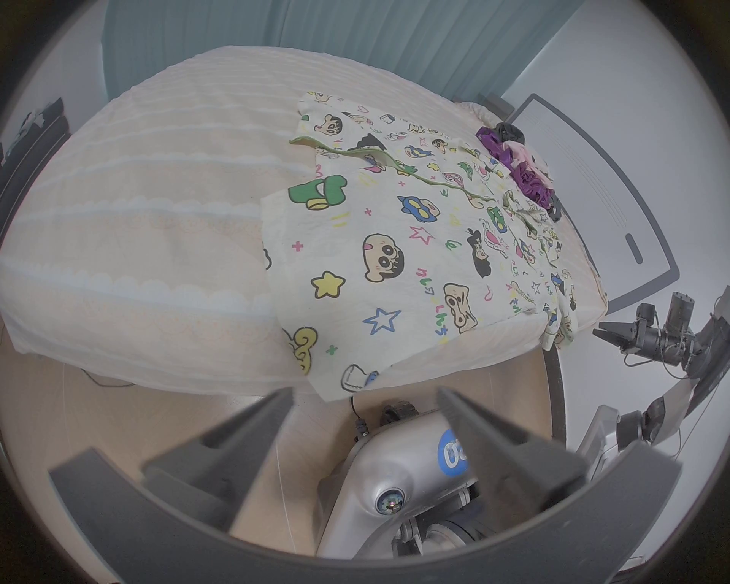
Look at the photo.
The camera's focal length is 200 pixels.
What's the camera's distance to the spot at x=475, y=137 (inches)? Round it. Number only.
23
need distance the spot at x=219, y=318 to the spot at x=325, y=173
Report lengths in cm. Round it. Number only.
17
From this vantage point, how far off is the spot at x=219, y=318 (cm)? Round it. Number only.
11
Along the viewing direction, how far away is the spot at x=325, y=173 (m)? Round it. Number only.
0.19
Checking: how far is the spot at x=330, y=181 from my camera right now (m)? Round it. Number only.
0.18
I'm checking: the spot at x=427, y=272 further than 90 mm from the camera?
yep
